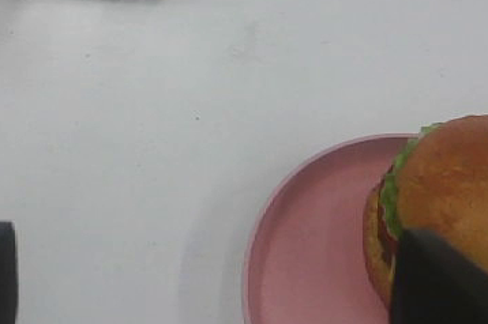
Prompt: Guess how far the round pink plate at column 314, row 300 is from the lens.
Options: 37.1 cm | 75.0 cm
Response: 37.1 cm

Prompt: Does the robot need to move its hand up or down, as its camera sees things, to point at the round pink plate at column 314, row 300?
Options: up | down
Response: down

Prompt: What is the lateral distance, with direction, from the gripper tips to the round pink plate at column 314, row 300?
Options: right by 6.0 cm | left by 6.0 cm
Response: right by 6.0 cm

